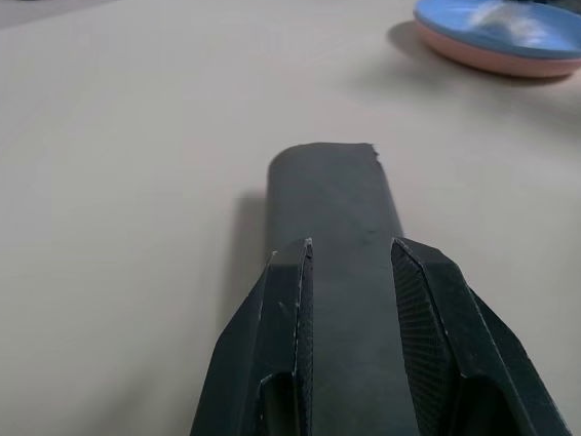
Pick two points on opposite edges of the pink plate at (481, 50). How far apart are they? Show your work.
Actual size ≈ 13.9 cm
Edge pixels: (425, 41), (578, 68)
Size in pixels = √((578 - 425)² + (68 - 41)²) = 155 px
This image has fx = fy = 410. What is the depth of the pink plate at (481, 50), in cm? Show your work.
Distance from the camera = focal length × actual size / size in pixels = 410 × 13.9 / 155 = 36.8 cm
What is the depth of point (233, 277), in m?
0.175
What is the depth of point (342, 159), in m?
0.192
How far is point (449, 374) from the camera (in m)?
0.061
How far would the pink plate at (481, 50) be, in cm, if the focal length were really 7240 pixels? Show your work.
Distance from the camera = focal length × actual size / size in pixels = 7240 × 13.9 / 155 = 649.3 cm
